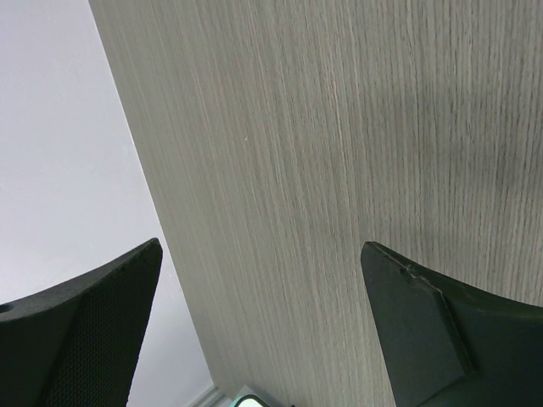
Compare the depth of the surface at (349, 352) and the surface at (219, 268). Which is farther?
surface at (219, 268)
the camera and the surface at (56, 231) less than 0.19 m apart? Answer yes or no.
No.
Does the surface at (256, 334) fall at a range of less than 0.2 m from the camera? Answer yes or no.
No.
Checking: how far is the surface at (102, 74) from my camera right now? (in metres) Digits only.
0.46
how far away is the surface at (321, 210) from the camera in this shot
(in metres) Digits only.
0.27
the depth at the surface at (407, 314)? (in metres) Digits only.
0.10
